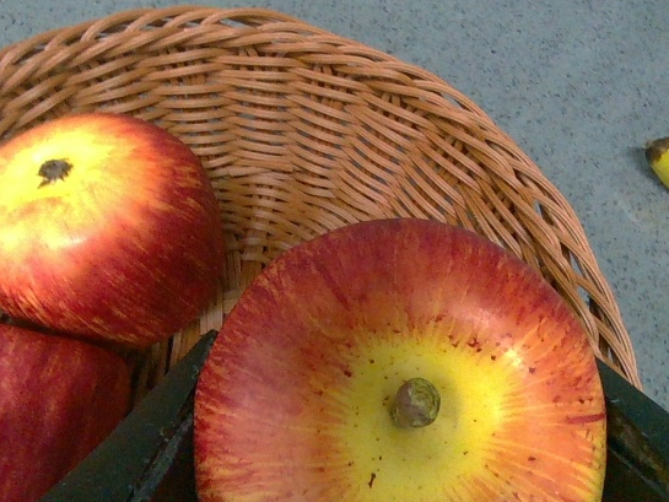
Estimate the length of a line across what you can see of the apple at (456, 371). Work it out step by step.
True span ~ 5.8 cm
Edge pixels: (204, 371), (598, 371)
Apparent span = 598 - 204 = 394 px
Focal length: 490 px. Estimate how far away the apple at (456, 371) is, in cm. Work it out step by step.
Distance from the camera = focal length * true span / apparent span = 490 * 5.8 / 394 = 7.2 cm
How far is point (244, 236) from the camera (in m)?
0.198
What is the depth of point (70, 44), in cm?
15.9
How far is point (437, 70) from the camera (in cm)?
26.7
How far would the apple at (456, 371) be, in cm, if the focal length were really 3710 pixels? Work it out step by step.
Distance from the camera = focal length * true span / apparent span = 3710 * 5.8 / 394 = 54.6 cm
